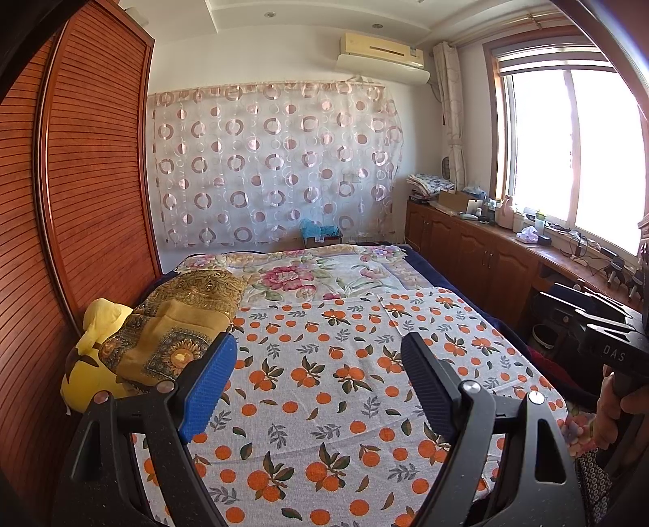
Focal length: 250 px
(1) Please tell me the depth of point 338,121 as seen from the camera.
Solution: Approximately 1.85 m
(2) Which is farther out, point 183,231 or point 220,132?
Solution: Point 183,231
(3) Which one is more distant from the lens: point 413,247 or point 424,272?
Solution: Point 413,247
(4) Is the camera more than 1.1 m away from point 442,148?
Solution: Yes
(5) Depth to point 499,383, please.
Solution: Approximately 0.29 m
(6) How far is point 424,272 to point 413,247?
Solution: Approximately 0.99 m
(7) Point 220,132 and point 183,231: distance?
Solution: Approximately 0.92 m
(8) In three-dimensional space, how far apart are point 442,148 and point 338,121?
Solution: Approximately 1.08 m
